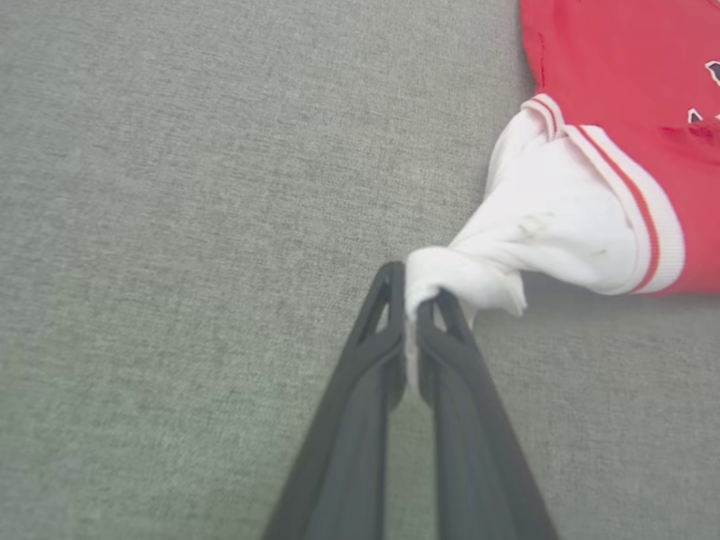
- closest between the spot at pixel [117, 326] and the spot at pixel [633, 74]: The spot at pixel [117, 326].
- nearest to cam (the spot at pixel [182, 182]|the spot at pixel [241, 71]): The spot at pixel [182, 182].
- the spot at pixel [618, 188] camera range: 121 millimetres.
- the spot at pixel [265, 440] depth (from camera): 131 millimetres.
